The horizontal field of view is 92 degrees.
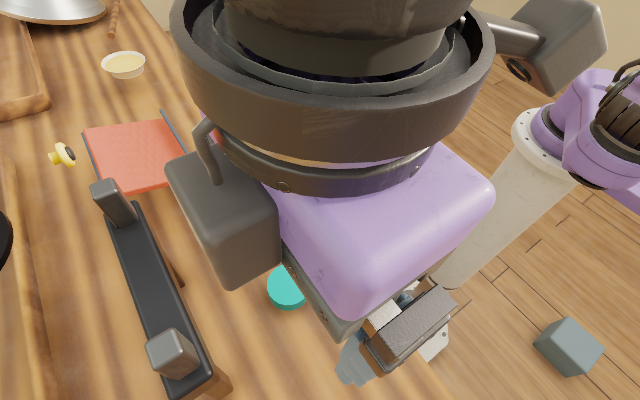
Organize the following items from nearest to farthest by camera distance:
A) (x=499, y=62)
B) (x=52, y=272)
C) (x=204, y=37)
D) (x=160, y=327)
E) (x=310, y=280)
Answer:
1. (x=204, y=37)
2. (x=310, y=280)
3. (x=160, y=327)
4. (x=52, y=272)
5. (x=499, y=62)

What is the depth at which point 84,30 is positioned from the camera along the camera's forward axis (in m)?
0.978

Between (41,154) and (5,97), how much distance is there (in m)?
0.244

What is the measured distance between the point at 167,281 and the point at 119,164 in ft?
1.016

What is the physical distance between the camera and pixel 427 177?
0.079 meters

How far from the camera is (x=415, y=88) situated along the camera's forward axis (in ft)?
0.198

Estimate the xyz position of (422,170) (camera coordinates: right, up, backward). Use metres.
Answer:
(0.026, 0.008, -0.080)

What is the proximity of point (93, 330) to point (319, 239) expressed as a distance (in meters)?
0.558

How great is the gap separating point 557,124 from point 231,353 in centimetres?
59.6

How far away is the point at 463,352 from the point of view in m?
1.226

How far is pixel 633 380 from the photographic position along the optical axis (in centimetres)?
121.0

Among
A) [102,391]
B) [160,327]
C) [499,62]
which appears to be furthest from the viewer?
[499,62]

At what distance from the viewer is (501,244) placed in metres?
0.667

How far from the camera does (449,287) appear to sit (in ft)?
2.840

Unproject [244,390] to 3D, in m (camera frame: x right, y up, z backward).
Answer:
(-0.106, -0.267, -0.437)

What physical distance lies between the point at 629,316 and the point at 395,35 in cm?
195.7

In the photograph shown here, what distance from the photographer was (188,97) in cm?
81.7

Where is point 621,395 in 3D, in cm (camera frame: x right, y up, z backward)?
(113.7, -73.8, -117.5)

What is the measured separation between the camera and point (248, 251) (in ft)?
0.289

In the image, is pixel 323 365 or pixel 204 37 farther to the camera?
pixel 323 365

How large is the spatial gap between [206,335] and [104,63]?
2.345 feet

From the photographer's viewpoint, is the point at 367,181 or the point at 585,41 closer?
the point at 367,181

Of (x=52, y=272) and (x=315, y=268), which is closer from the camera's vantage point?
(x=315, y=268)
